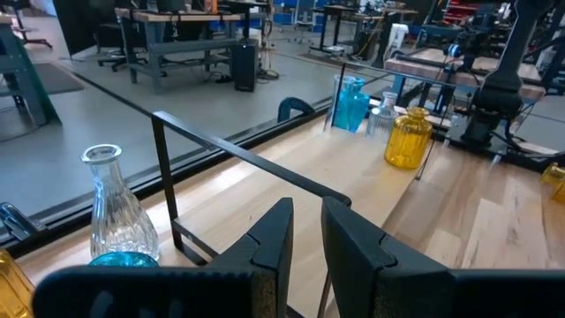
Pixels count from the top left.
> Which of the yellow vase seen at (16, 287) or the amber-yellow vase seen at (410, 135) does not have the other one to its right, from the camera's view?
the amber-yellow vase
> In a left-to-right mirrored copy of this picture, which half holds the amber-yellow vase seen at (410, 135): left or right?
left
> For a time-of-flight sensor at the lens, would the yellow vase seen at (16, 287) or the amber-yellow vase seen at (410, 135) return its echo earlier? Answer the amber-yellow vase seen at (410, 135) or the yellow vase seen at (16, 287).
the yellow vase
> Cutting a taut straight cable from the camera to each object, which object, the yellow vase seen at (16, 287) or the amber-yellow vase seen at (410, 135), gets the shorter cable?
the yellow vase
